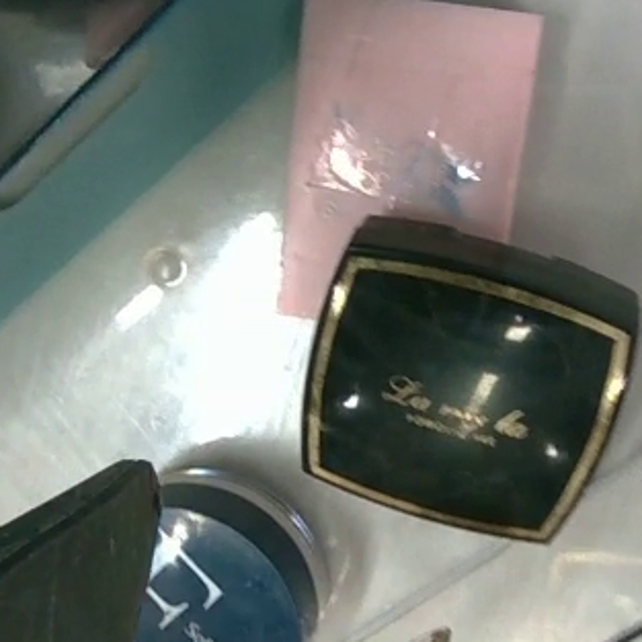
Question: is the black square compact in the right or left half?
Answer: Right.

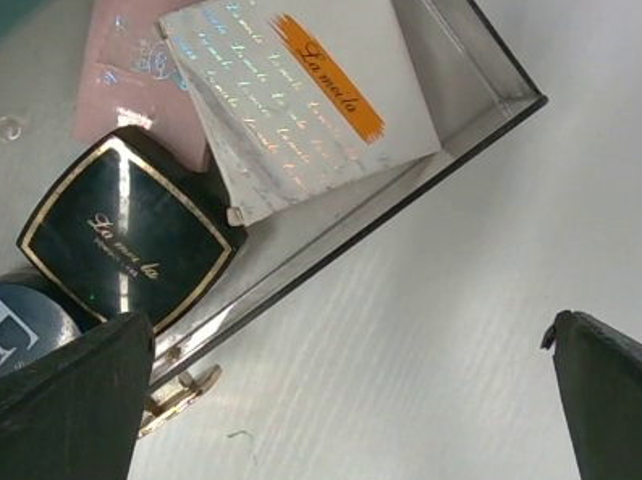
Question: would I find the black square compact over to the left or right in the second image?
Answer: Left.

